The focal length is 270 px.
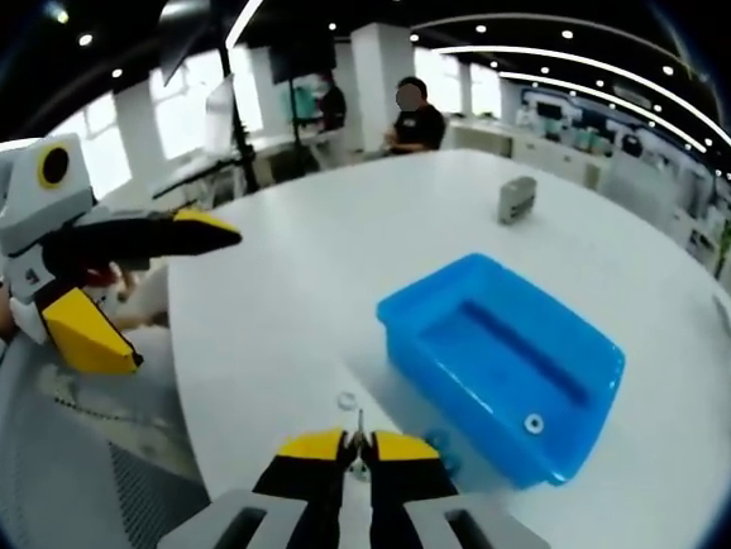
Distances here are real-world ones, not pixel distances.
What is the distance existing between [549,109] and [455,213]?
203.61 inches

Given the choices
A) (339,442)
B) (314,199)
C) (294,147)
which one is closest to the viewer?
(339,442)

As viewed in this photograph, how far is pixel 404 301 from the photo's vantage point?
193mm

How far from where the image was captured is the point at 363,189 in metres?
0.57

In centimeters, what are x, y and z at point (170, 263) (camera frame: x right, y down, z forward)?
(-34.5, -2.7, 38.4)

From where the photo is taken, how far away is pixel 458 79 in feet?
13.96

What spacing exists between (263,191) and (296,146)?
1.27m

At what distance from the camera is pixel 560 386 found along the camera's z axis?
16.4cm

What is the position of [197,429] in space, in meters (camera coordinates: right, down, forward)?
(-0.133, 0.120, 0.155)

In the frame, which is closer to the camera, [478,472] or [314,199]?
[478,472]

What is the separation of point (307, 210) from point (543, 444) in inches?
19.29

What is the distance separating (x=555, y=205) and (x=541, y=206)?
6.3 centimetres

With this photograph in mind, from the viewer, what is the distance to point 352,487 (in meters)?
0.13

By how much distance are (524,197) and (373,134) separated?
12.216ft

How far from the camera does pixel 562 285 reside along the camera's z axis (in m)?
0.27

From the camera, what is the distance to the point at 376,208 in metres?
0.47

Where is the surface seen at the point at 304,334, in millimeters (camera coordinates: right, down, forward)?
(-57, 55, 238)

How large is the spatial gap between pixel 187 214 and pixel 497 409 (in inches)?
9.83

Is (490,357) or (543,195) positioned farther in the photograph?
(543,195)

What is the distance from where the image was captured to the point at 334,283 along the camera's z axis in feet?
0.98

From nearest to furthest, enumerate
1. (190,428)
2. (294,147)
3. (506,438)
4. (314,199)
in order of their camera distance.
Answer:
(506,438) < (190,428) < (314,199) < (294,147)

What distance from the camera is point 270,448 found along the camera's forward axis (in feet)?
0.49
